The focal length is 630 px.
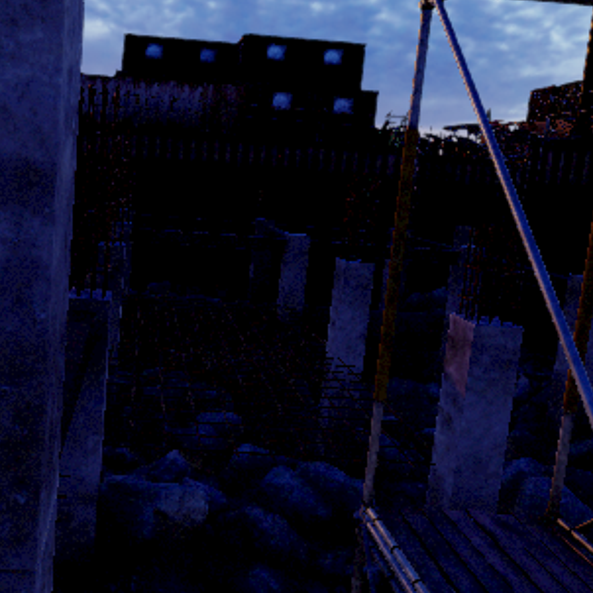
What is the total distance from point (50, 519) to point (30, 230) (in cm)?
138

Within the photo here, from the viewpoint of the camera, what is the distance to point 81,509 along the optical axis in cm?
757

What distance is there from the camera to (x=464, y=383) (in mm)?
8431

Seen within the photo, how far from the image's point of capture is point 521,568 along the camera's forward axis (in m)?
4.90

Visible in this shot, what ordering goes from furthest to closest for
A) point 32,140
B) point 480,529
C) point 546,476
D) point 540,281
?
point 546,476
point 480,529
point 540,281
point 32,140

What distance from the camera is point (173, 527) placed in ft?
28.0

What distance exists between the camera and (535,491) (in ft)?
35.6

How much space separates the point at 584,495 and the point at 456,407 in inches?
180

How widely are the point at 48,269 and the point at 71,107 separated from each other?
70 centimetres

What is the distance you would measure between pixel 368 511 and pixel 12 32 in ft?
14.3

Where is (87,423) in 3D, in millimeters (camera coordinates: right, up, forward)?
(-2536, -1525, 7363)

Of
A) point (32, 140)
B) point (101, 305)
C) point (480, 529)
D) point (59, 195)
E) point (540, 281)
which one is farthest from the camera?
point (101, 305)

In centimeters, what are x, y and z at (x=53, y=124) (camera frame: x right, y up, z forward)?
(-85, 61, 206)

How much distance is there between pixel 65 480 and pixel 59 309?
5718mm

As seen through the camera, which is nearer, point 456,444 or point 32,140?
point 32,140

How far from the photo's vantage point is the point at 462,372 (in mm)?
8482

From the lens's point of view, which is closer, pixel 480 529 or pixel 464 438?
pixel 480 529

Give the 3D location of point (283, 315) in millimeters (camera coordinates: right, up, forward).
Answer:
(-484, -482, 18175)

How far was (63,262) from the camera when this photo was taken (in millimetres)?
2500

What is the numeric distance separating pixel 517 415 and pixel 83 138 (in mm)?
18685

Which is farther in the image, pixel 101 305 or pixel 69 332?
pixel 101 305

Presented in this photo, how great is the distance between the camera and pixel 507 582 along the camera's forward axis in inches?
185

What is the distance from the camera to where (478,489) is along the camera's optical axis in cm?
871
